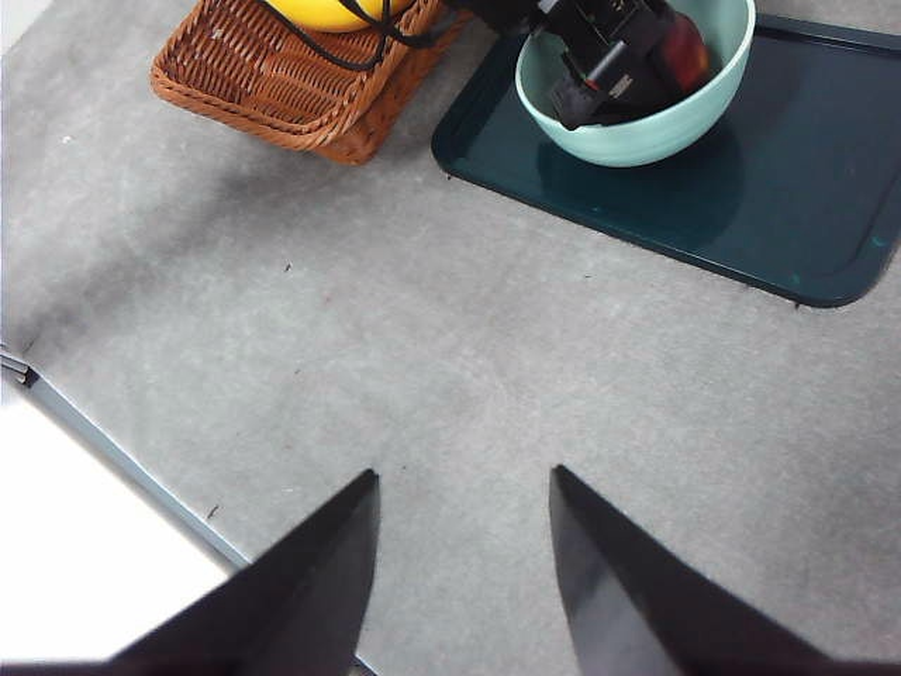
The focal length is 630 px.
Counting only the direction the gripper points, the bowl at (655, 137) is ahead of the jaw tips by 21.5cm.
The depth of the dark tray at (780, 203) is 32.7cm.
For the TCP to aim directly at the bowl at (655, 137), the required in-plane correction is 9.2cm right and 5.1cm up.
The side offset from the fingertips to the dark tray at (780, 203) works out to 16.3cm right.
